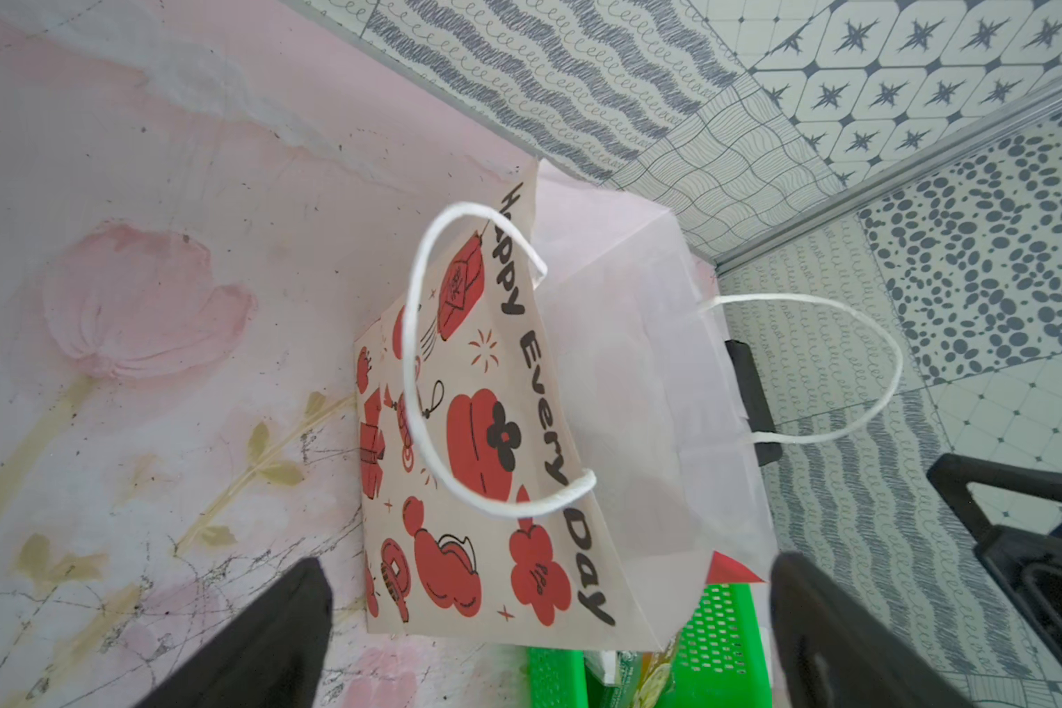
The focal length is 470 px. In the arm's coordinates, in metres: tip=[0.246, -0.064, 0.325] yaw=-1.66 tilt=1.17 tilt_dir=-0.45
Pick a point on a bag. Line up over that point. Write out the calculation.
Bag: at (506, 432)
Spot straight below the gripper: (236, 622)
Gap right in the image ≈ 0.055 m
Gap up in the image ≈ 0.069 m
Image right, in the arm's axes = (cos(yaw), sin(yaw)) = (cos(-1.66), sin(-1.66)) = (-0.089, -0.996)
Image up, in the arm's axes = (-sin(yaw), cos(yaw)) = (0.996, -0.089)
Move = gap right * image right + gap up * image up = 0.055 * (-0.089, -0.996) + 0.069 * (0.996, -0.089) = (0.064, -0.061) m
Target = tip + move = (0.246, -0.064) + (0.064, -0.061) = (0.310, -0.125) m
Length of the move = sqrt(0.064^2 + (-0.061)^2) = 0.088 m
Lined up before the move (within 0.02 m)? 0.088 >= 0.02, so no
